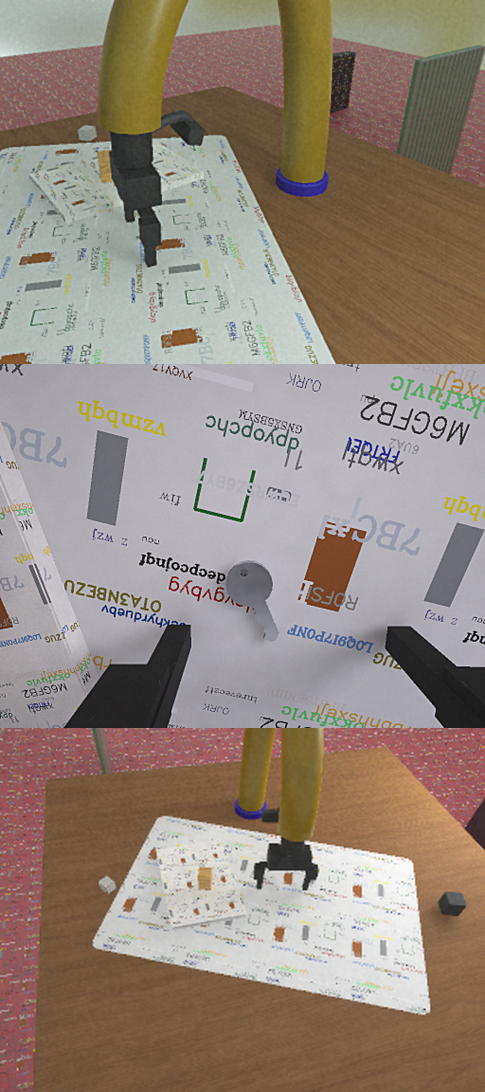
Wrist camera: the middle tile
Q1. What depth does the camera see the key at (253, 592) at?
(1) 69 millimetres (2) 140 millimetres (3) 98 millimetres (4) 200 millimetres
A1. 2

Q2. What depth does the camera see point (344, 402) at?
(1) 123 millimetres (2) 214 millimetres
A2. 1

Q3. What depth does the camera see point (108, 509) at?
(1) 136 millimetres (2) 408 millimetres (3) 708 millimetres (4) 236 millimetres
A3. 1

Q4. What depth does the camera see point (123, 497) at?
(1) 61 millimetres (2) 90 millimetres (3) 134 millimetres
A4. 3

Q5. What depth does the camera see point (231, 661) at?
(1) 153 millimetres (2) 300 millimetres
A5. 1

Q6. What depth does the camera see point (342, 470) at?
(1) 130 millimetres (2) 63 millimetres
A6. 1

